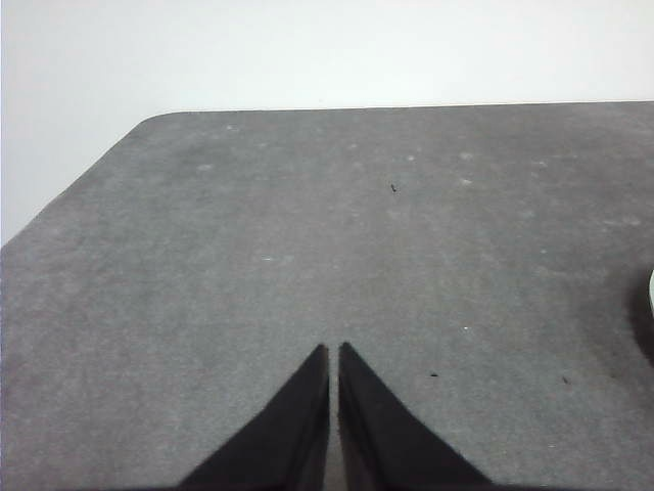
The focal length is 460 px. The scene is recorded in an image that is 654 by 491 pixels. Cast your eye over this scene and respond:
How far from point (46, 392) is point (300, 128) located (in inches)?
18.16

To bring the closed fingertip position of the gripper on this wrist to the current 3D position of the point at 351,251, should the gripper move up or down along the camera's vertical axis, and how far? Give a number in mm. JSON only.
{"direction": "up", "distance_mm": 26}

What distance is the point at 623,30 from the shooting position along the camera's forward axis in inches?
25.24

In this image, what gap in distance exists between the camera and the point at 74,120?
2.300 ft

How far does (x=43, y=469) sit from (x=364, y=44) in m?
0.60

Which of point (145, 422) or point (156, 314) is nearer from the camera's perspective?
point (145, 422)

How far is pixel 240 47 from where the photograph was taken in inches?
25.60

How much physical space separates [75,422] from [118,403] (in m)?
0.02

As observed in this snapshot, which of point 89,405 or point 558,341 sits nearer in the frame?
point 89,405

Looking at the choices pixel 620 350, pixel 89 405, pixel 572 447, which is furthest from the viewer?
pixel 620 350

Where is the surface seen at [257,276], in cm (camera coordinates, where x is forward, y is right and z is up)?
(35.0, -5.9, -2.3)

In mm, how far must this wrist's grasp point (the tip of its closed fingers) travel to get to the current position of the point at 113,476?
163

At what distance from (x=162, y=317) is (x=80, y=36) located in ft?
1.72

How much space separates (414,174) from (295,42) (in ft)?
0.95

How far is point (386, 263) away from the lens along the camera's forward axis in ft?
1.18

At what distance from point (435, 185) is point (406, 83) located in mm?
269

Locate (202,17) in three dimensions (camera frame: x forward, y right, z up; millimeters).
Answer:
(631, -178, 309)

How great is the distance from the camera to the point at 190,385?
265mm

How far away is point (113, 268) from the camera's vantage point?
0.36 m

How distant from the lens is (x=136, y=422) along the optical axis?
24.5cm

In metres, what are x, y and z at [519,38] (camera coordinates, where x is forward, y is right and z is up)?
(0.646, 0.256, 0.288)

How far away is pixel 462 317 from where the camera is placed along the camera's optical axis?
0.31 meters

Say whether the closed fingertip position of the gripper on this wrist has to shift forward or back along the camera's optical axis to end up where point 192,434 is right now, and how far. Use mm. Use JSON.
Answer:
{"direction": "forward", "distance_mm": 115}

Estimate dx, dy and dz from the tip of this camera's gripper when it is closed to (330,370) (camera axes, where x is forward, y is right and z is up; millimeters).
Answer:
(147, -3, -43)

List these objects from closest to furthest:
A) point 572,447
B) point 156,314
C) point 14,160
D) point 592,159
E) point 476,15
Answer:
1. point 572,447
2. point 156,314
3. point 592,159
4. point 476,15
5. point 14,160

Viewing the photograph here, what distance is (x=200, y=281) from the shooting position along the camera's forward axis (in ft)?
1.14

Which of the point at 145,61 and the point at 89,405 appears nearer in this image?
the point at 89,405
